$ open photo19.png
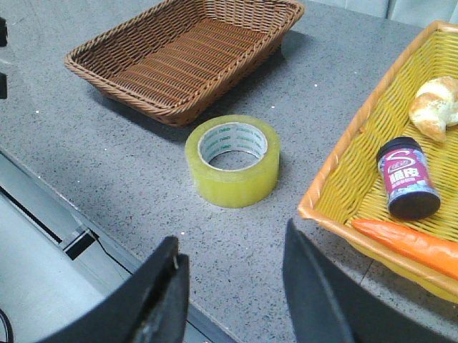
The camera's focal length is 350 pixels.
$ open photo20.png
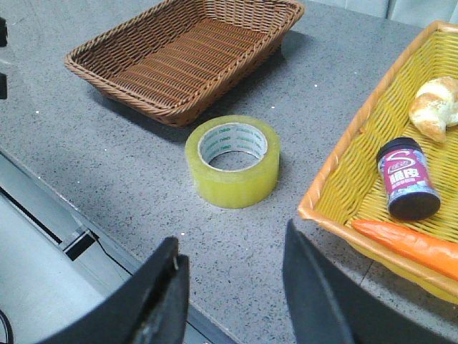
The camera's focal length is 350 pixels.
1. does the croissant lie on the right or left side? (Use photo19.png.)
Right.
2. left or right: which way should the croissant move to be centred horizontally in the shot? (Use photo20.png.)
Left.
